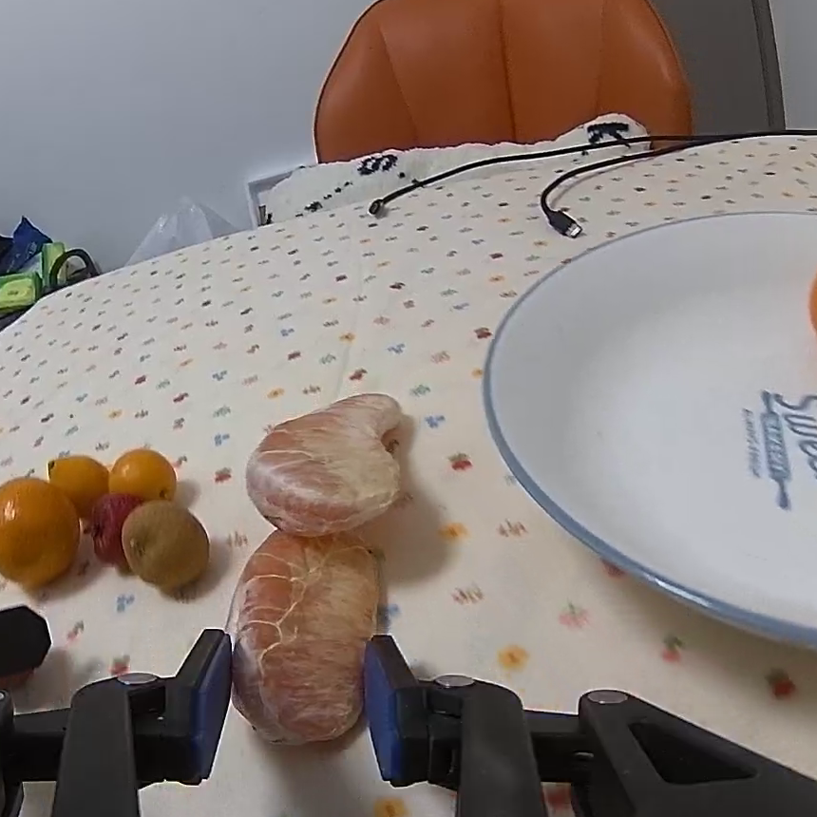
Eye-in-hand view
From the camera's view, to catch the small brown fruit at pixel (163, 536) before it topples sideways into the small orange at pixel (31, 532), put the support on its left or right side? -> left
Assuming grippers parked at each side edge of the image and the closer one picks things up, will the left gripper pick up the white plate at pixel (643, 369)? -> no
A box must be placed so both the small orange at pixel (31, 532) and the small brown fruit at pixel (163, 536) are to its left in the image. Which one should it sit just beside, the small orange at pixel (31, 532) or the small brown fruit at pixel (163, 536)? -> the small brown fruit
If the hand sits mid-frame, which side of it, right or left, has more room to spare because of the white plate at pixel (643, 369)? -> left
